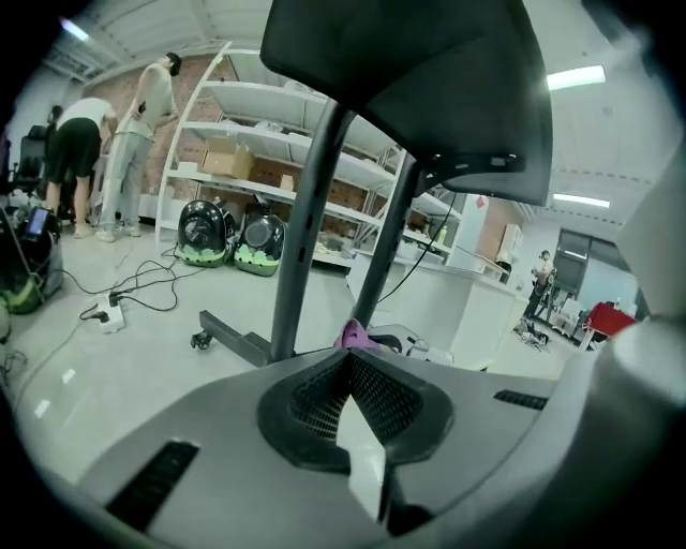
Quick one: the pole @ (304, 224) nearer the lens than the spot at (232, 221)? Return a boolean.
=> True
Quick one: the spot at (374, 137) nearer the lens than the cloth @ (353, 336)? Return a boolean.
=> False
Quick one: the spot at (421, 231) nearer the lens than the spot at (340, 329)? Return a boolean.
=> False
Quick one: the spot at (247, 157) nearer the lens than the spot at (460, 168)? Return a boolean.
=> False
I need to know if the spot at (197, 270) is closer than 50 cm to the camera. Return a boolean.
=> False
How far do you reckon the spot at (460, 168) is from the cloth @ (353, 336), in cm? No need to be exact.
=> 36 cm.
